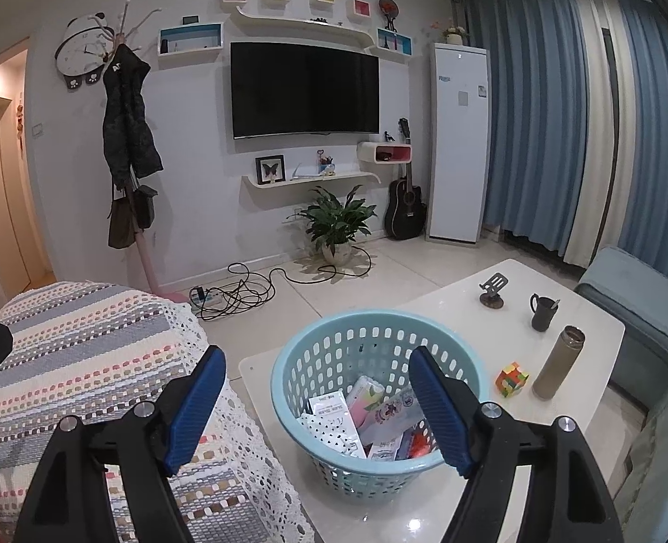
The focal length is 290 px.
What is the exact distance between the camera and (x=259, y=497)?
14.8 centimetres

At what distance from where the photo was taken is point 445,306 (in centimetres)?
87.0

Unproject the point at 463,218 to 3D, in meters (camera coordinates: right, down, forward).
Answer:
(1.088, -0.445, 2.234)

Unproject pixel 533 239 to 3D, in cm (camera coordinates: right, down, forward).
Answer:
(169.0, -27.7, 203.1)

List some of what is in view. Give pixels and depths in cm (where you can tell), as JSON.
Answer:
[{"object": "light blue plastic basket", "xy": [316, 349], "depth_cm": 41.2}, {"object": "grey-blue sofa", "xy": [636, 302]}, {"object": "white coffee table", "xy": [589, 365]}, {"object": "phone stand", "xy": [492, 291], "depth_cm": 85.5}, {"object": "puzzle cube", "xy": [512, 379], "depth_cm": 52.7}, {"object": "potted plant", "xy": [337, 222], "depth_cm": 173.3}]

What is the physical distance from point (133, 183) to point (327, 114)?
49.56 inches

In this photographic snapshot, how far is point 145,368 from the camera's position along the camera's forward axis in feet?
0.748

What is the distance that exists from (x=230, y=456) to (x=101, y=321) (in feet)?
0.854

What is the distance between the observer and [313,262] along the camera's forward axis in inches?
79.57

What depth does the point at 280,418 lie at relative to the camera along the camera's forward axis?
0.874 feet

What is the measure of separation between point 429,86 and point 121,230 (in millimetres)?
2585

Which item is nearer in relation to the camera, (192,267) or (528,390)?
(528,390)

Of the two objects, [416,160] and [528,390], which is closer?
[528,390]

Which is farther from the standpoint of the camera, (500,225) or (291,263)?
(500,225)

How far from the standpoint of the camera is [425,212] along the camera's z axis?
2.445m

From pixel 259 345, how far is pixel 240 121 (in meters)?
1.237

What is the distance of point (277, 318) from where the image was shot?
146.5cm

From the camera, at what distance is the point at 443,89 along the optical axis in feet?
5.965
